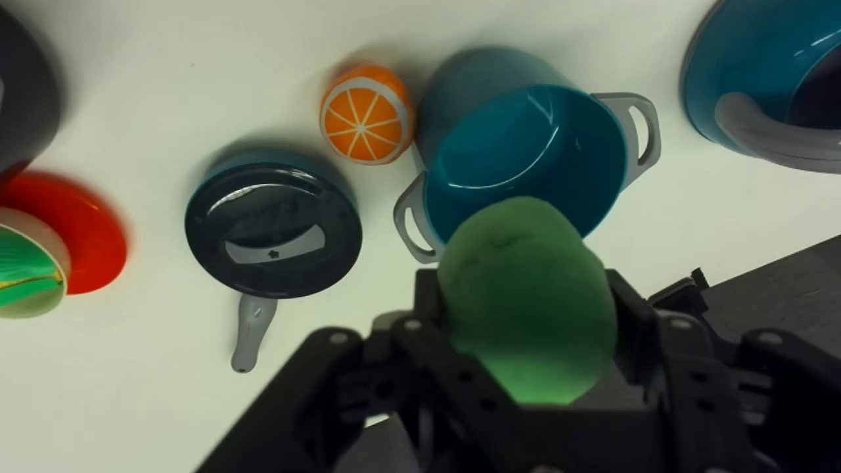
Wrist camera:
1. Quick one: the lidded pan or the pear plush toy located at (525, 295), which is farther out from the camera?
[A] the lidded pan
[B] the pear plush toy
[A] the lidded pan
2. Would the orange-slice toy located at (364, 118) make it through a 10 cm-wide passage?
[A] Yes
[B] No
[A] Yes
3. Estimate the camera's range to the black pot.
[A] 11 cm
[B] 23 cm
[B] 23 cm
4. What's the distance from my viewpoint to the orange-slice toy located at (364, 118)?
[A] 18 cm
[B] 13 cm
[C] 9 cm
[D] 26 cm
[D] 26 cm
